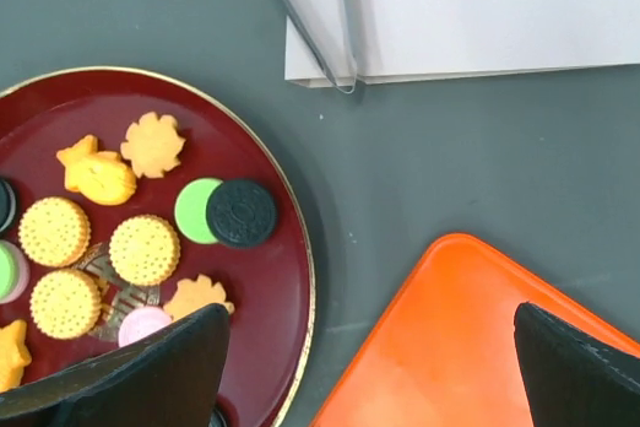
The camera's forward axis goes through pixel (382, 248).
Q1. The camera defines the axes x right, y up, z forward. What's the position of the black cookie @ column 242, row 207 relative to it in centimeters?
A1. (-9.1, 2.6, 31.0)

